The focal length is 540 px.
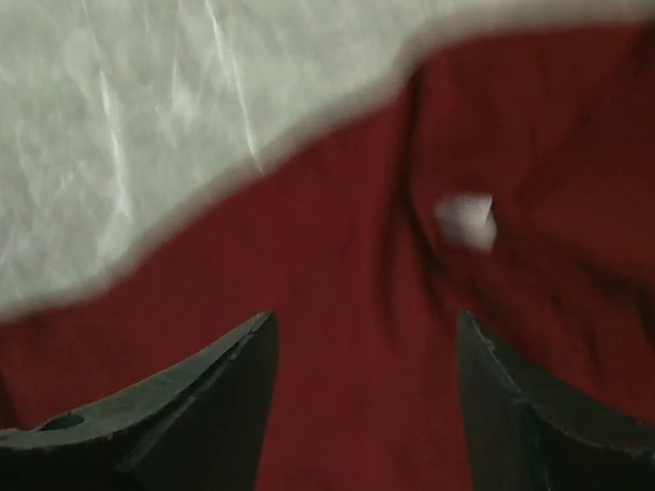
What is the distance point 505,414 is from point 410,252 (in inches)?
8.95

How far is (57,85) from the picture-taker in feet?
1.383

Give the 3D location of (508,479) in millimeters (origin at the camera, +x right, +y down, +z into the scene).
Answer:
(28, 37, 82)

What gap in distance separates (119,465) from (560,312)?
10.19 inches

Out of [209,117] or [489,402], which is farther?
[209,117]

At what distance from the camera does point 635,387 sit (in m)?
0.264

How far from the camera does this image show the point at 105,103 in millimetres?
403

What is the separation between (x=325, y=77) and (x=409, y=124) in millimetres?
61

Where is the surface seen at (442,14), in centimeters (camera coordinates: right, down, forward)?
(6.4, -12.9, 29.9)

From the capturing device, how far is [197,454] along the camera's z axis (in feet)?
0.293

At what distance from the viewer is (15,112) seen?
0.440 m

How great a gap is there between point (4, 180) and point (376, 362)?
1.090ft

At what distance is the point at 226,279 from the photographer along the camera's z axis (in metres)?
0.364

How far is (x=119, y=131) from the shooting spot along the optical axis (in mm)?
400

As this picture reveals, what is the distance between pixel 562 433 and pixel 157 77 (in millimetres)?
376

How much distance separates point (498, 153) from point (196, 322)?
22.7 cm

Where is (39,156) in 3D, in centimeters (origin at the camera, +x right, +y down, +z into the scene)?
(-21.7, -6.8, 43.3)

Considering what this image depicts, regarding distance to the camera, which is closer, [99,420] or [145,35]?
[99,420]

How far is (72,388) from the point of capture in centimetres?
42.3

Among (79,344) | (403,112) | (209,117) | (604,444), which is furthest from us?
(79,344)

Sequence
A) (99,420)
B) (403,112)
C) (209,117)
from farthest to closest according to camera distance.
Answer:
(209,117), (403,112), (99,420)

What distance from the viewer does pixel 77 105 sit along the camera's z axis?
414mm

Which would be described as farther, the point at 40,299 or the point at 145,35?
the point at 40,299
